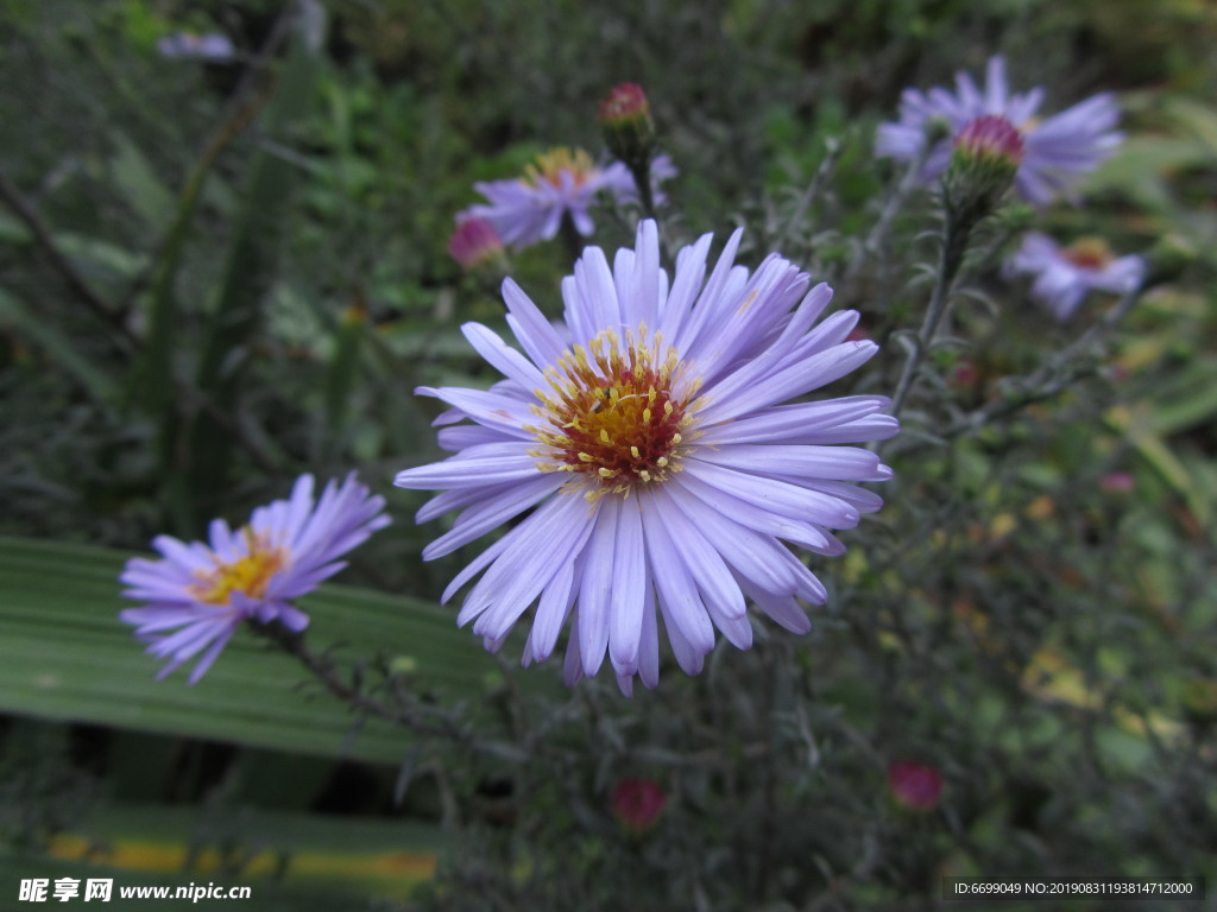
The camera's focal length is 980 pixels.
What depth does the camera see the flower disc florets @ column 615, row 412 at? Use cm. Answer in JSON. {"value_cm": 7.1}
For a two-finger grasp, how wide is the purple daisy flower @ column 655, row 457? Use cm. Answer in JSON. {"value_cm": 3.4}
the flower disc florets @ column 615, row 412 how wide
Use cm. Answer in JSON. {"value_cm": 1.2}
